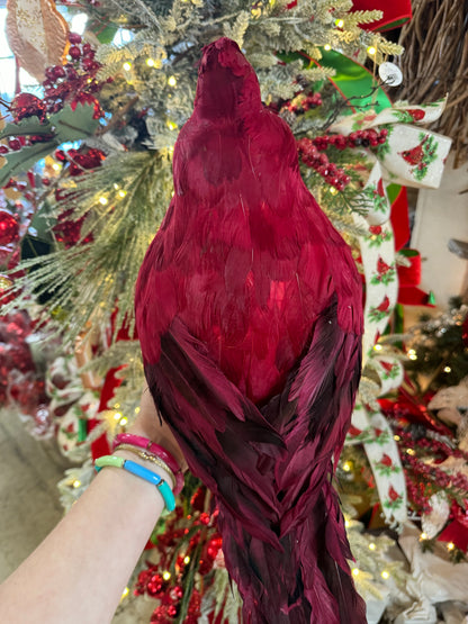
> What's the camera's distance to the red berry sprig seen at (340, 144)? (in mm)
556 mm, roughly.
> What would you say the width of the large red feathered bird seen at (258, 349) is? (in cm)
About 14.6 cm.
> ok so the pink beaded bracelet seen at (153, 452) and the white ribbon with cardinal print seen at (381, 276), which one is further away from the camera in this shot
The white ribbon with cardinal print sits farther back.
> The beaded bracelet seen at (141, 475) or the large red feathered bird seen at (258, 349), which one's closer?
The large red feathered bird.
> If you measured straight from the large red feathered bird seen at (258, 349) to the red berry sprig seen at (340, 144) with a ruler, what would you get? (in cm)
It comes to 30.7 cm.
